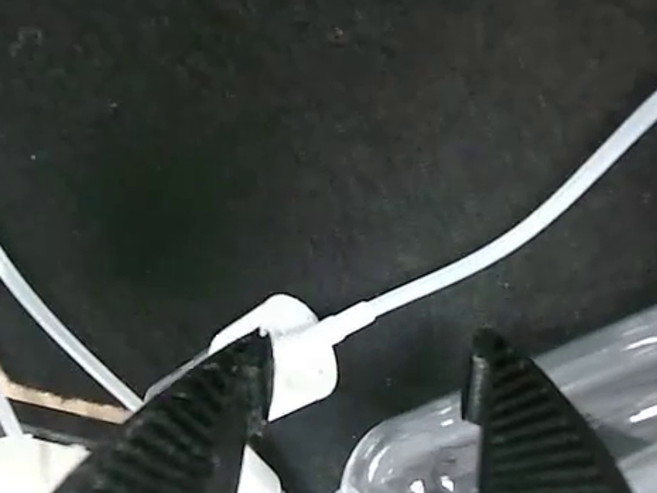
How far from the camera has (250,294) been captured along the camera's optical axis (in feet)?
0.447

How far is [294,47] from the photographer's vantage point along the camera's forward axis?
11.1cm

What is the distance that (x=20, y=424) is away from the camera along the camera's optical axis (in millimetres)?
165

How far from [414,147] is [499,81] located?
0.71 inches

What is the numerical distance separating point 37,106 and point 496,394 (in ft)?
0.322

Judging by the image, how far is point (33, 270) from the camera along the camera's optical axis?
0.457ft

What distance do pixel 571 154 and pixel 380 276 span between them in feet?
0.139

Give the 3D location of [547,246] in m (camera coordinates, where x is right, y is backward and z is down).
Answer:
(0.042, -0.124, 0.000)

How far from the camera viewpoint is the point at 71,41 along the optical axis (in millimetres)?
115

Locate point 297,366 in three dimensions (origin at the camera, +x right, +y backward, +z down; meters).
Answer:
(-0.007, -0.136, 0.026)

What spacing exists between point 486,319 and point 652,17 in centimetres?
6.2

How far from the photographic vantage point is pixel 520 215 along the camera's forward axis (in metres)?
0.122

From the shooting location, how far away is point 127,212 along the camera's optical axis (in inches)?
5.12

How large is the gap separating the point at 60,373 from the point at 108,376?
1.2 cm

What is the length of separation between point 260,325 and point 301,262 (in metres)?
0.018

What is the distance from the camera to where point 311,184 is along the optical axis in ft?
0.402

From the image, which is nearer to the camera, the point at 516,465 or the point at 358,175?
the point at 516,465

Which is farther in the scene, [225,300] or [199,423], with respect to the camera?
[225,300]

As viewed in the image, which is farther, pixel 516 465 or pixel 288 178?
pixel 288 178

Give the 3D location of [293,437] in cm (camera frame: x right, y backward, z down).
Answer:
(-0.9, -15.6, 4.7)

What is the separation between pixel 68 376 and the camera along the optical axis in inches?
6.05
